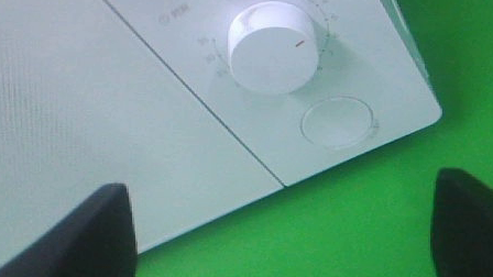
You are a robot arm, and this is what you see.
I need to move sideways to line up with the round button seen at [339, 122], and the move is 4 centimeters right.
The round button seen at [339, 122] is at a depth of 27 centimeters.
